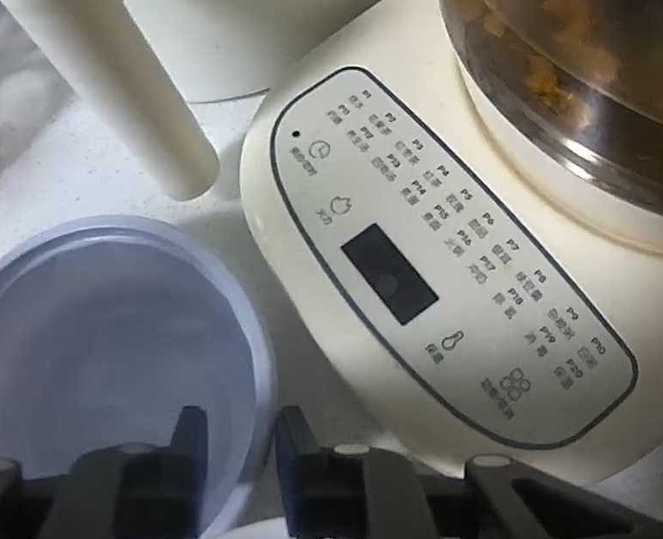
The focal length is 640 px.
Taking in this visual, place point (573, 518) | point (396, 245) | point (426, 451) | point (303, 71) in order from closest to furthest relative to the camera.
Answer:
point (573, 518) → point (426, 451) → point (396, 245) → point (303, 71)

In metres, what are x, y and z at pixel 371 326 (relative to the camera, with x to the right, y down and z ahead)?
(0.012, 0.016, 0.181)

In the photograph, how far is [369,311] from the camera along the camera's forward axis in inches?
7.16

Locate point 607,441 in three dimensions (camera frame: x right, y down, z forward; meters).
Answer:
(0.076, 0.046, 0.158)

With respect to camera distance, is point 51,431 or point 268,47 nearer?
point 51,431

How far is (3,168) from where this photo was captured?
273 mm

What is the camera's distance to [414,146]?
200 millimetres

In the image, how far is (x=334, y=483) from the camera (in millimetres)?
98

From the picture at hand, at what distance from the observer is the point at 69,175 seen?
264 millimetres

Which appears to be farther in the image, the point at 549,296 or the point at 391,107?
the point at 391,107

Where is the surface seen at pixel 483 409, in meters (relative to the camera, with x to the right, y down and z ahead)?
(0.042, 0.037, 0.166)

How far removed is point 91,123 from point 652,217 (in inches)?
9.28

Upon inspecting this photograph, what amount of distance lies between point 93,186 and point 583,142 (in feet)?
0.651

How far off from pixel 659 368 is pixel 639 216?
0.042m

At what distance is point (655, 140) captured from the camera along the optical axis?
0.137 metres

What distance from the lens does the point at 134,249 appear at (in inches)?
7.17

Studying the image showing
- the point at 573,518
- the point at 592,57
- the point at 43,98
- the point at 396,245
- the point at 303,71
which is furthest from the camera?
the point at 43,98

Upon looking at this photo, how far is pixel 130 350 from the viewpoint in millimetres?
190

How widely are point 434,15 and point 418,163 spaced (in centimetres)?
6.5

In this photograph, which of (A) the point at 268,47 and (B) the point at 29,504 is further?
(A) the point at 268,47

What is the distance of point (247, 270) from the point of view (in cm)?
23.2

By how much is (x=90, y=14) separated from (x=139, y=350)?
0.333ft

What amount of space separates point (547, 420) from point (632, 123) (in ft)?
0.259
